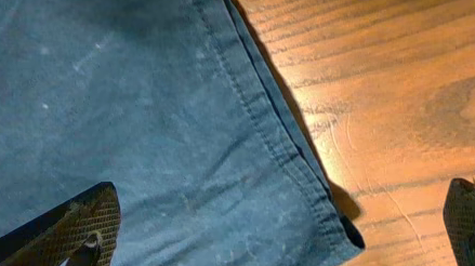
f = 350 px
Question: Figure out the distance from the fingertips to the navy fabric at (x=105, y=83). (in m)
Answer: About 0.113 metres.

